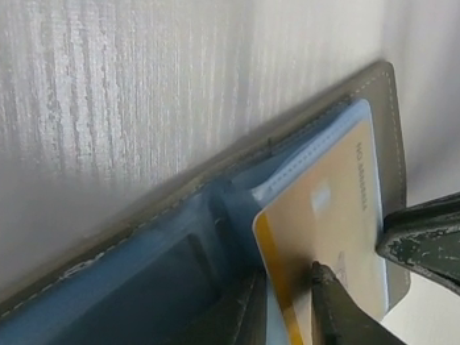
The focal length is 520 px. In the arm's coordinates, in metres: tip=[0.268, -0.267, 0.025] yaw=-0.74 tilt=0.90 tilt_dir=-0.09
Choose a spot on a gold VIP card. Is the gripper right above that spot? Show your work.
Gold VIP card: at (323, 220)
Going straight down, the gripper lands at: (288, 277)
Gap right in the image ≈ 0.015 m
Gap up in the image ≈ 0.013 m
Image right, in the arm's axes = (cos(yaw), sin(yaw)) = (cos(-0.74), sin(-0.74)) = (0.738, -0.674)
Image up, in the arm's axes = (-sin(yaw), cos(yaw)) = (0.674, 0.738)
Move = gap right · image right + gap up · image up = 0.015 · (0.738, -0.674) + 0.013 · (0.674, 0.738) = (0.020, -0.001) m
New position = tip + move = (0.268, -0.267) + (0.020, -0.001) = (0.288, -0.268) m
Distance to move = √(0.020² + (-0.001)²) = 0.02002 m
Lined up (within 0.02 m)? 0.02002 ≥ 0.02, so no
